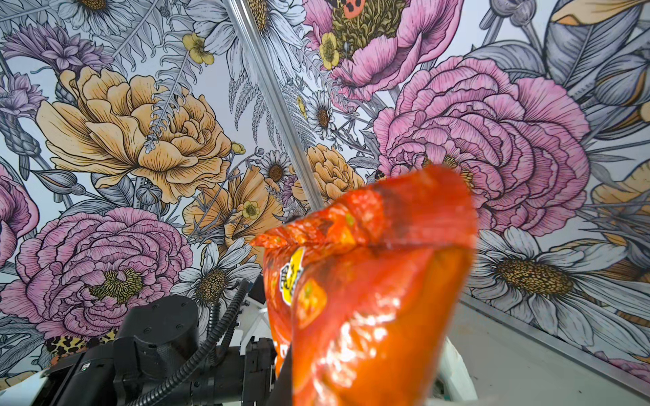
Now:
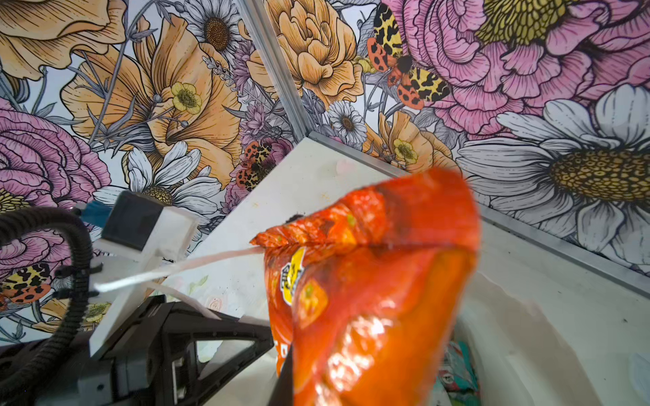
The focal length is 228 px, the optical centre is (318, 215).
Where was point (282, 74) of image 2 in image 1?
[314, 192]
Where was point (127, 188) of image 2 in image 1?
[200, 269]
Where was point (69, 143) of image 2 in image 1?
[177, 239]
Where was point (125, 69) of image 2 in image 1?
[221, 195]
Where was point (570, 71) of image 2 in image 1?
[483, 216]
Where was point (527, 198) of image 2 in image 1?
[493, 290]
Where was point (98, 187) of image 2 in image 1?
[183, 268]
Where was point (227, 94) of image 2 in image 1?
[276, 206]
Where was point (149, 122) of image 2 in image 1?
[225, 225]
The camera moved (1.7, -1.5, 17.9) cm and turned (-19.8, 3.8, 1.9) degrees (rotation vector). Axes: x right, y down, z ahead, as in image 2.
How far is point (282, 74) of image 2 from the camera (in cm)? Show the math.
Same point in image 1: (314, 192)
Lens distortion: small, but non-square pixels can throw off triangulation
Depth by eye: about 60.0 cm
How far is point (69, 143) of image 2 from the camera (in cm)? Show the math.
Same point in image 1: (177, 239)
Lens distortion: small
Without the rotation = (177, 239) rotated by (19.8, -3.8, -1.9) degrees = (151, 164)
Shift in x = 151 - 69 = 82 px
Pixels from centre = 151 - 318 = -167 px
Depth = (focal length * move right - pixels from centre * move ahead) / shift = (228 * 1.7 - (-167) * 17.9) / 82 = (387.6 - (-2989.3)) / 82 = 3376.9 / 82 = 41.2 cm
